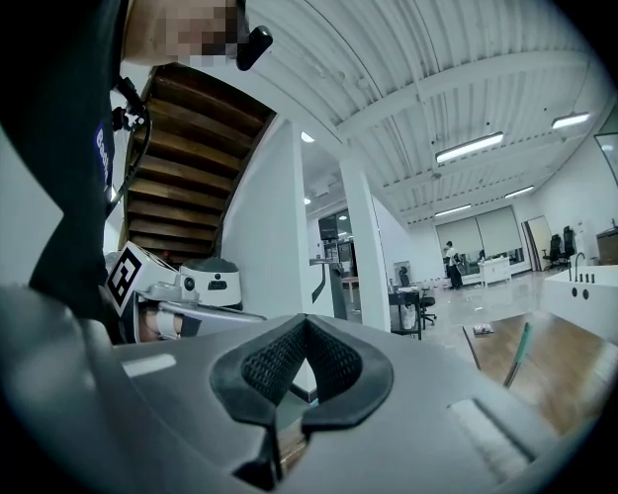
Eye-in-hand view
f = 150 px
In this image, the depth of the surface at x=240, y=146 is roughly one hundred thirty-two centimetres.
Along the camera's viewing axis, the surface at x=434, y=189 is two hundred ninety centimetres out.
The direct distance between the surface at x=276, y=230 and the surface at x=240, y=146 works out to one hundred seven centimetres.
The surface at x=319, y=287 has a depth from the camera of one hundred thirty-eight centimetres.
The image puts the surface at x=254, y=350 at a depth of seven centimetres.
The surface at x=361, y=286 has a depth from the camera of one hundred fifty-two centimetres.
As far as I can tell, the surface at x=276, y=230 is one hundred fourteen centimetres from the camera.
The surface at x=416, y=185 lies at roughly two hundred forty-four centimetres from the camera.
